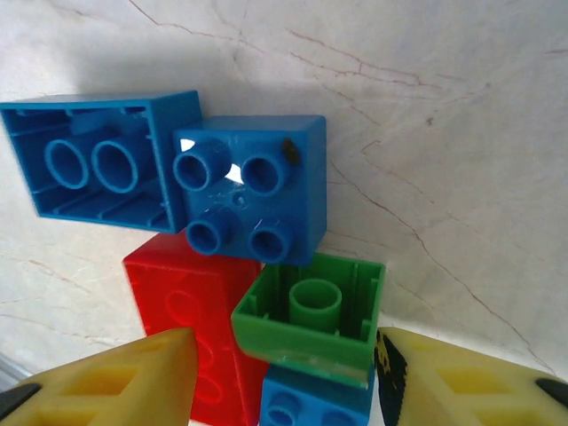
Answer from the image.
Prompt: Estimate the width of the upside-down green brick @ 311,310: is it below 0.014 meters?
[A] No [B] Yes
Response: [A] No

Prompt: Which way must the upside-down green brick @ 311,310 move to reach the red brick @ 192,310, left or right?
[A] left [B] right
Response: [A] left

Prompt: Using the wrist camera's axes, express the position of the red brick @ 192,310 relative to the blue square brick @ 248,191 as left/right, up/down and forward/back distances.
[A] left by 0.02 meters, down by 0.03 meters, forward by 0.02 meters [B] left by 0.02 meters, up by 0.03 meters, forward by 0.02 meters
Response: [A] left by 0.02 meters, down by 0.03 meters, forward by 0.02 meters

